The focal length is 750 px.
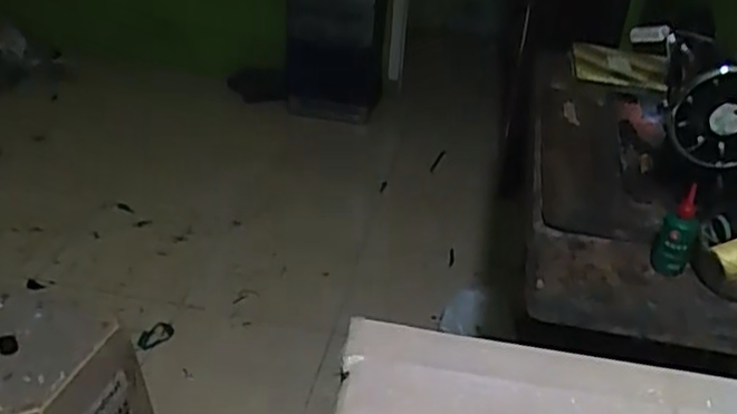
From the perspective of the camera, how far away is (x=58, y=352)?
1241 millimetres

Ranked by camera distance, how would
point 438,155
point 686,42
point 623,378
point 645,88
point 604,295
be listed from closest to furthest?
point 623,378 → point 604,295 → point 686,42 → point 645,88 → point 438,155

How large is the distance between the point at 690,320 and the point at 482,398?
0.31 metres

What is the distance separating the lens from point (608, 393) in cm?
73.3

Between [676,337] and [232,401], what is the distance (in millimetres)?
1157

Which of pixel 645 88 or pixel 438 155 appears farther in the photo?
pixel 438 155

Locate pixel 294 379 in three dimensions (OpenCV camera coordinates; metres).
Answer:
(-0.181, 0.423, 1.837)

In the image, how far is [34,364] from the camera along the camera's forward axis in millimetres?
1216

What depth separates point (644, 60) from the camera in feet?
4.83

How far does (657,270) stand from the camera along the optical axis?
3.081ft

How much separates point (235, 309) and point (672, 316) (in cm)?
133.7

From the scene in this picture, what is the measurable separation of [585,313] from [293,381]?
1110 mm

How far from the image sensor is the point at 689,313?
2.896 feet

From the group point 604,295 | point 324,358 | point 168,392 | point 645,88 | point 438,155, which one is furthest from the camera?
point 438,155

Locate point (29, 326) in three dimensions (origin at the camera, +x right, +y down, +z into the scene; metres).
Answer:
(-0.580, 0.205, 1.305)

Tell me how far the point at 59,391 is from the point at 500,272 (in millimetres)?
1023

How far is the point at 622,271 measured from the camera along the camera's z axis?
931 millimetres

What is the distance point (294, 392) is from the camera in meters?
1.79

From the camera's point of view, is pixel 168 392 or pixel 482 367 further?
pixel 168 392

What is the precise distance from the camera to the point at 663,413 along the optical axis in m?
0.72

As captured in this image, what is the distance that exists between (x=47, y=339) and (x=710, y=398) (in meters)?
1.03

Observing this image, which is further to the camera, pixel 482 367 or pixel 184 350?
pixel 184 350

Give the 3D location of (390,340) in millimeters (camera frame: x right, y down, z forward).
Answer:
(23, 140, 785)
